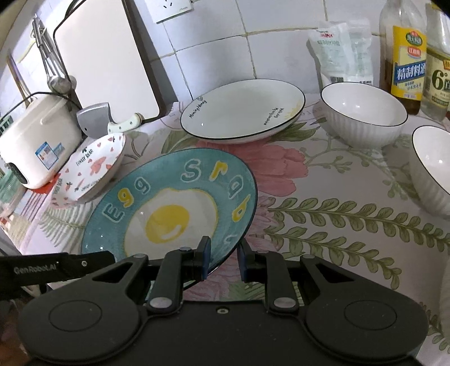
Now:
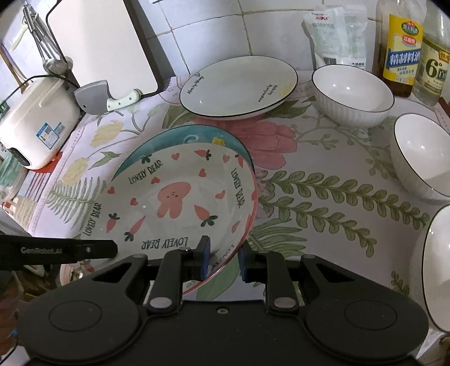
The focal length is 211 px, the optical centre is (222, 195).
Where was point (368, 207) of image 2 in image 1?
[390, 232]
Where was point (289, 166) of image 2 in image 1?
[300, 193]
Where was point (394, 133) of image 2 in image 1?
[412, 145]
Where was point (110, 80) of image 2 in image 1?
[112, 102]
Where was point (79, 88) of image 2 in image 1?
[81, 109]
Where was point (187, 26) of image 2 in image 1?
[190, 48]
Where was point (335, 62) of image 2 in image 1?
[342, 81]
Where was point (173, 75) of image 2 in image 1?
[176, 100]
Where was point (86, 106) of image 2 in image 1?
[87, 129]
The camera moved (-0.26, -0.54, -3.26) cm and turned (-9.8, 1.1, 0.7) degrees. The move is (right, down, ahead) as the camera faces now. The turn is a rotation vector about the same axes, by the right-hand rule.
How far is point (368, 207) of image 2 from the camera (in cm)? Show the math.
In image 1: (390, 232)
Lens distortion: too large to triangulate
Depth by eye ≈ 19.2 cm
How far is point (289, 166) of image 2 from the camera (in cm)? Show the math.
In image 1: (300, 193)
Lens distortion: small
Corrected for the turn = (300, 193) rotated by (9.8, -1.1, -0.7) degrees = (296, 156)
Shift in y = 156 - 166 = -10 px
Pixels from centre = 156 - 195 = -39 px
Depth = (focal length * move down - pixels from centre * move ahead) / shift = (211 * (-0.54) - (-39) * (-3.26)) / (-10) = (-113.94 - 127.14) / (-10) = -241.08 / (-10) = 24.1 cm
